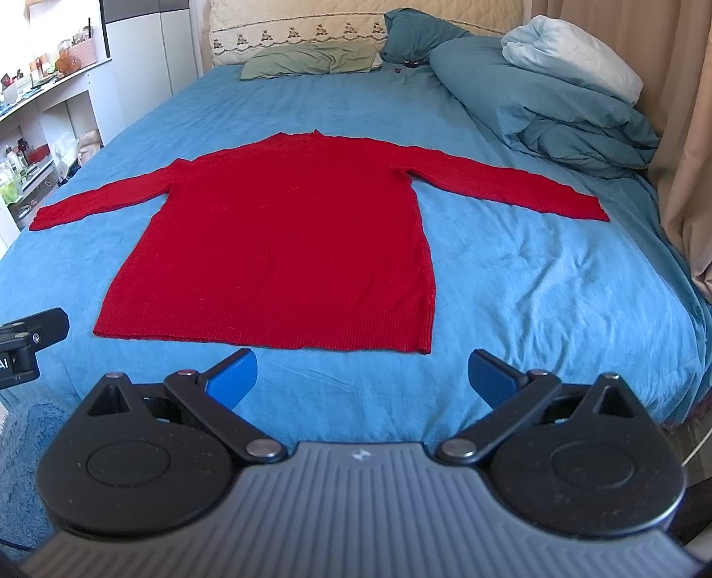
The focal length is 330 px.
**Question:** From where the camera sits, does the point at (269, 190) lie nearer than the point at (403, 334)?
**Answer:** No

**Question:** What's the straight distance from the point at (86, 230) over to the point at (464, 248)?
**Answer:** The distance is about 59.4 centimeters.

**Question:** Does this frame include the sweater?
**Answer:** Yes

